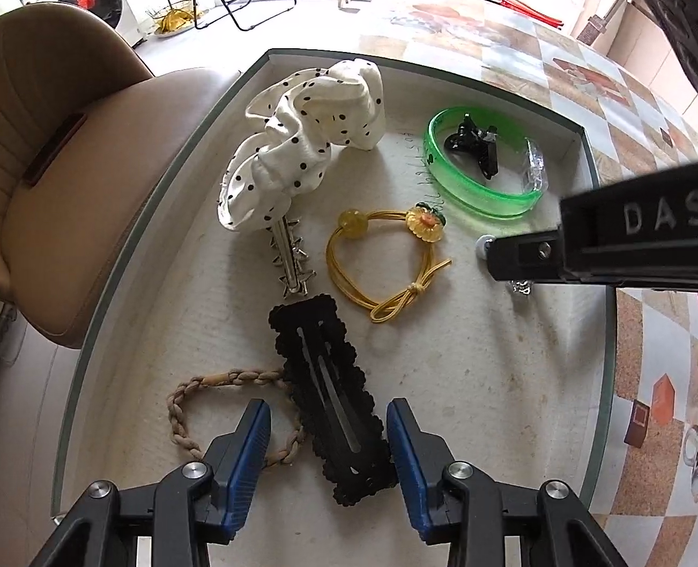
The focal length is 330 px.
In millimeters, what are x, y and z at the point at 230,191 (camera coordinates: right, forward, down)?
(-50, 133, -41)

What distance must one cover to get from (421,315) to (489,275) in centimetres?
4.1

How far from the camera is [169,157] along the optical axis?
35.1cm

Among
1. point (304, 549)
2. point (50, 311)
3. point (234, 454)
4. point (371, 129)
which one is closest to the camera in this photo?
point (234, 454)

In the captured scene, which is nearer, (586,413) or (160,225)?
(586,413)

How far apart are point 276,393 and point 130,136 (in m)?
0.46

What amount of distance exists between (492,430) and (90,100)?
0.77m

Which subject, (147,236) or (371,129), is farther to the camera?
(371,129)

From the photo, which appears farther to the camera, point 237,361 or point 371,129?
point 371,129

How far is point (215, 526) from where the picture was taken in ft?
0.18

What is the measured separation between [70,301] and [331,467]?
0.36 meters

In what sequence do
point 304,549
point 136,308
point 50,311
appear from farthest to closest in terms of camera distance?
point 50,311 > point 136,308 > point 304,549

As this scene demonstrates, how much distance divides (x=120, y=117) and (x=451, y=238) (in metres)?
0.54

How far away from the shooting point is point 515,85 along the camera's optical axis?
0.721ft

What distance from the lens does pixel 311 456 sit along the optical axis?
117mm

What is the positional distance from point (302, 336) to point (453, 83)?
17.1cm

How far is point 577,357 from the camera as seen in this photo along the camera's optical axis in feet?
0.42

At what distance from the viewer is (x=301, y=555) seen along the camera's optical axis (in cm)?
10.1

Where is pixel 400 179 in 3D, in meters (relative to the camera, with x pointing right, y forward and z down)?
(0.027, 0.166, -0.055)

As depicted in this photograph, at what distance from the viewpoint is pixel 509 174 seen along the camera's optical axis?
0.17m

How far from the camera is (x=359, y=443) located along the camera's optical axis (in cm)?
11.1

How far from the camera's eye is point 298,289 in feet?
0.46

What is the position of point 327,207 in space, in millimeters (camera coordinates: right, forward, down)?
(-10, 159, -38)
